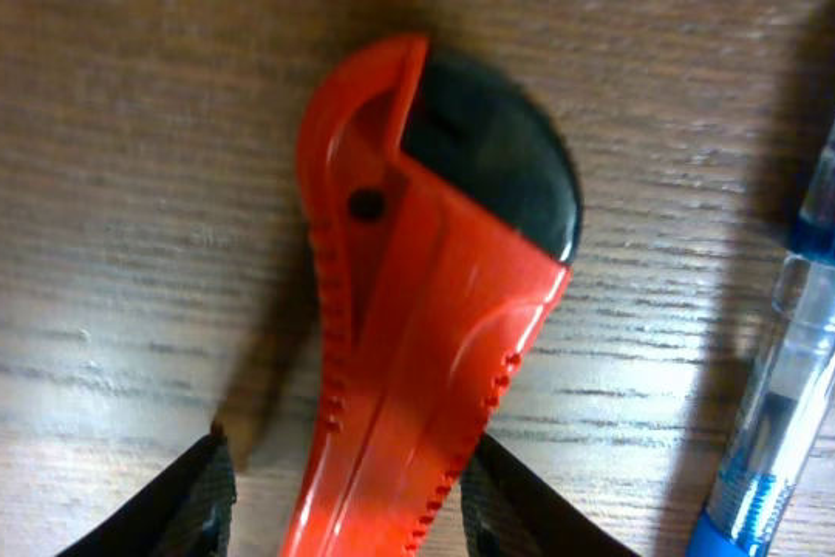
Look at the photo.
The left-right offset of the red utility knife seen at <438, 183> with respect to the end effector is 1 centimetre to the right.
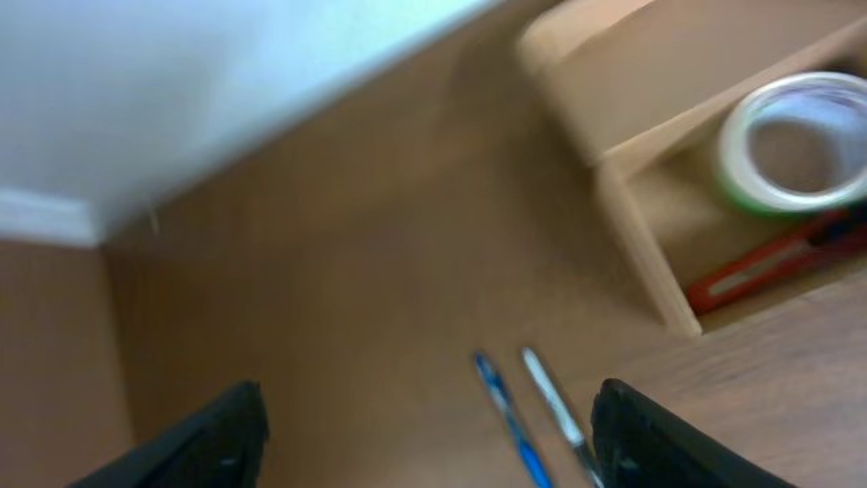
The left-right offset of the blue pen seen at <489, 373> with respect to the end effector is 5 centimetres to the right.
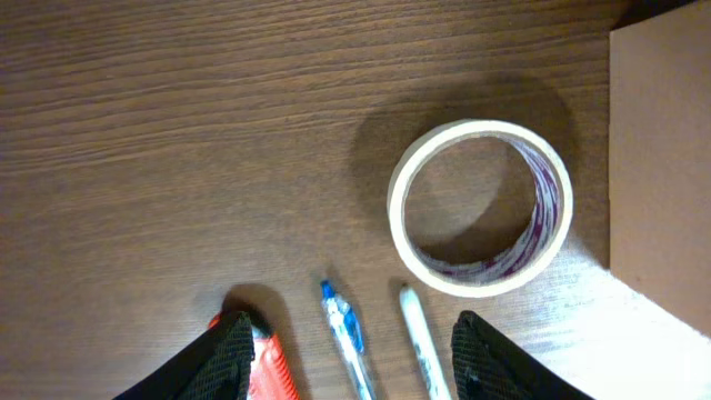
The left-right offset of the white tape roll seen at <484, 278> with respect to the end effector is 7 centimetres to the right.
